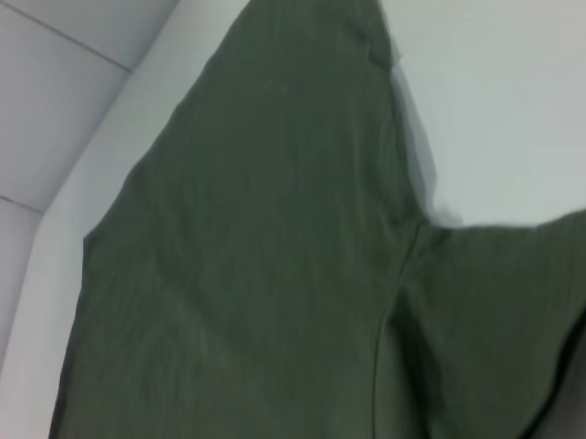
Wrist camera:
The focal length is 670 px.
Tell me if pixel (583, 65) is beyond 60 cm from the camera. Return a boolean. False
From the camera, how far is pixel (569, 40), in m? 0.29 m.
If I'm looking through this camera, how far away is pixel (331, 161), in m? 0.41 m.
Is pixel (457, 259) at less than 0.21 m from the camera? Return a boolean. False
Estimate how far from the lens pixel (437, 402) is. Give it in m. 0.26 m.
